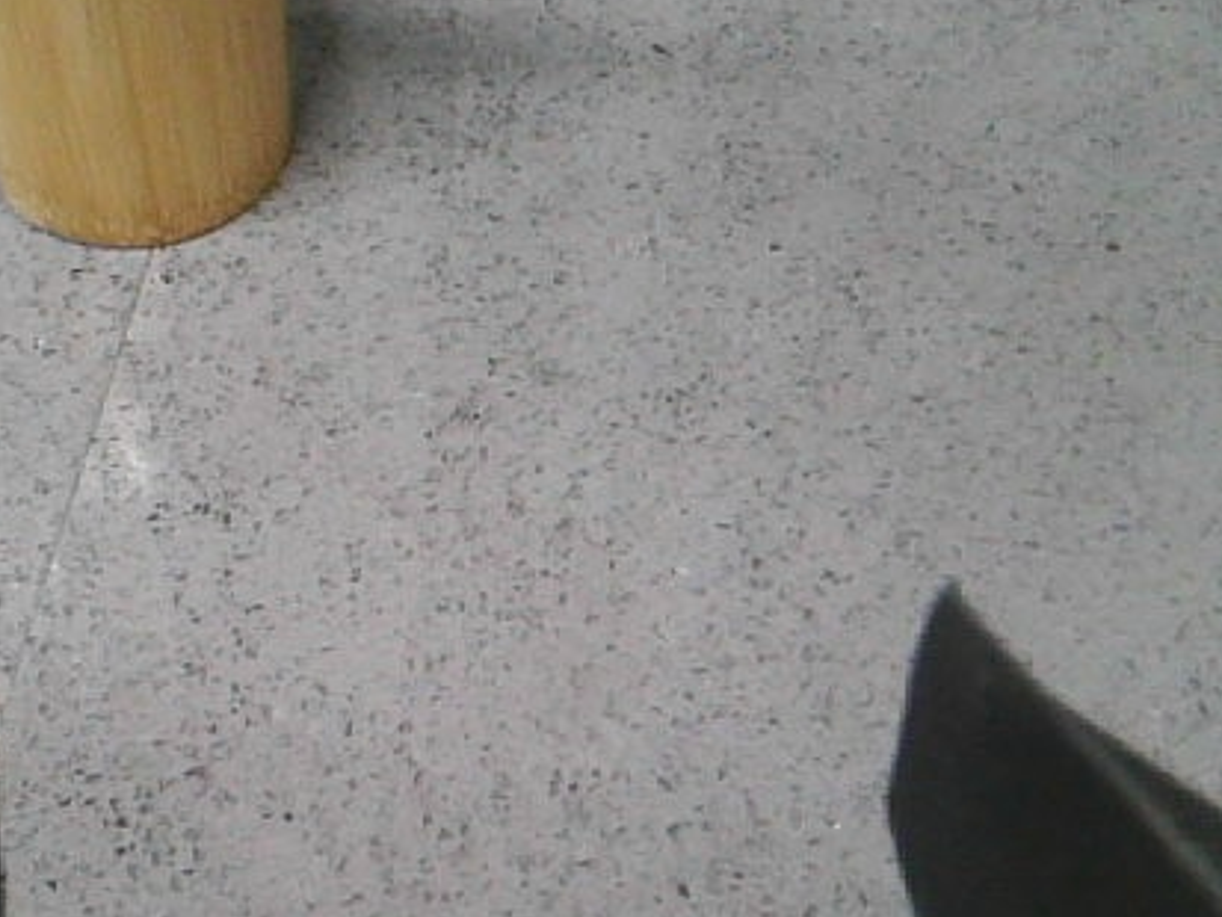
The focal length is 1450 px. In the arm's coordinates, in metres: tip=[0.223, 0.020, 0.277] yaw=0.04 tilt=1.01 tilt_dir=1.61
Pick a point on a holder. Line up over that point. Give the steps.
Holder: at (119, 19)
Where the gripper would land: below the picture
Error right in the picture: about -0.064 m
Error up in the picture: about 0.198 m
Picture right, in the arm's axes = (cos(yaw), sin(yaw)) = (cos(0.04), sin(0.04)) = (0.999, 0.040)
Picture up, in the arm's axes = (-sin(yaw), cos(yaw)) = (-0.040, 0.999)
Move = error right * picture right + error up * picture up = -0.064 * (0.999, 0.040) + 0.198 * (-0.040, 0.999) = (-0.072, 0.195) m
Target = tip + move = (0.223, 0.020) + (-0.072, 0.195) = (0.151, 0.215) m
Length of the move = sqrt((-0.072)^2 + 0.195^2) = 0.208 m
Lined up before the move (within 0.02 m)? 0.208 >= 0.02, so no
